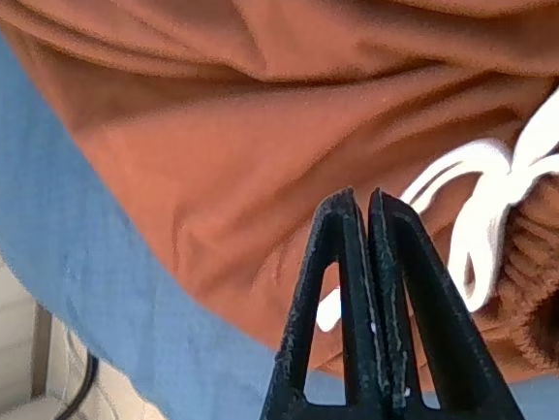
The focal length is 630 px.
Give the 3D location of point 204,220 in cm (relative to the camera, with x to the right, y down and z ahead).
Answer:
(-3.2, 0.5, 27.4)

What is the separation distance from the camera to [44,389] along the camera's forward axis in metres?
1.86

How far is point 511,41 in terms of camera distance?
191 mm

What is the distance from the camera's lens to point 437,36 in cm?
20.1

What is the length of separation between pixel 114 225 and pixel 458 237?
0.25 metres

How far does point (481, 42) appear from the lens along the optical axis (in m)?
0.20

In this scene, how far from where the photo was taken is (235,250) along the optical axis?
276 millimetres

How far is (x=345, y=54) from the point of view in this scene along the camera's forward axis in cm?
22.1

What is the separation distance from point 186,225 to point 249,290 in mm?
42

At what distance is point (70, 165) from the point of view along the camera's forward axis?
42.5cm

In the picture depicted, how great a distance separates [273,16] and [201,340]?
20.0cm

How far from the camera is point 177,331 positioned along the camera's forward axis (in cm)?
37.6

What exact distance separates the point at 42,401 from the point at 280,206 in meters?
1.84

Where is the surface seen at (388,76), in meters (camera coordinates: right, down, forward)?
(0.039, -0.047, 0.218)

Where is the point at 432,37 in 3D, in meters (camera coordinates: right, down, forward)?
(0.051, -0.057, 0.202)

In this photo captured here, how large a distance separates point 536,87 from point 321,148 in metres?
0.07

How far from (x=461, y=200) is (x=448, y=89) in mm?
38

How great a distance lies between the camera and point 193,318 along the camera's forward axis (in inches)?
14.23
